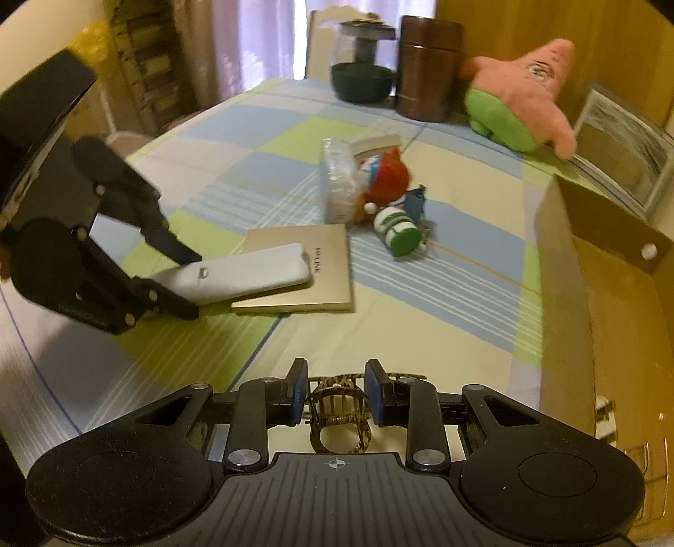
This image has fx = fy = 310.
What is the true 3D distance from the tan flat box located at column 314, row 268 to the surface at column 117, row 312?
[A] 88 mm [B] 239 mm [C] 145 mm [D] 393 mm
C
What is the true 3D distance from the surface at column 276, row 272 to the surface at column 138, row 199?
[A] 118 mm [B] 57 mm [C] 244 mm
A
What is the true 3D distance from the surface at column 302, row 443 to the surface at column 251, row 53?
[A] 1867 mm [B] 973 mm [C] 6864 mm [D] 3579 mm
A
What is the true 3D distance from the surface at column 262, row 67 to the surface at column 206, row 104?
[A] 279 mm [B] 584 mm
B
Estimate depth: the surface at column 206, row 104.
[A] 1723 mm [B] 964 mm [C] 3077 mm
A
i need the depth for the tan flat box located at column 314, row 268
[A] 241 mm [B] 509 mm
A
